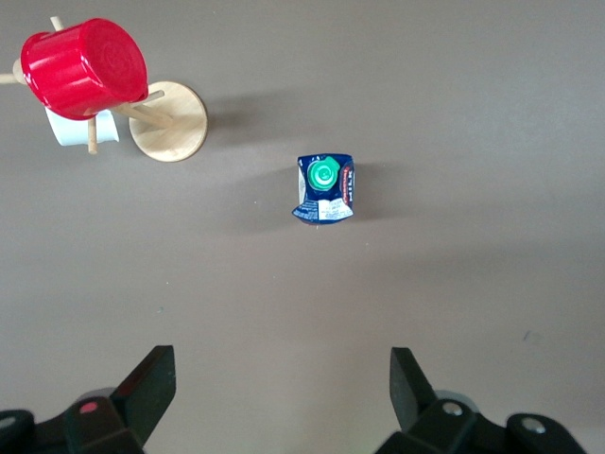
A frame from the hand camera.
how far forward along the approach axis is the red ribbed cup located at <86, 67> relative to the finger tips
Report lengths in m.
Roughly 0.134 m ahead of the tips.
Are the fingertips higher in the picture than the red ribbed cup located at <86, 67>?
No.
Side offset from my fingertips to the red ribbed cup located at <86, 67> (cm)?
Estimate: 16.0 cm to the left.
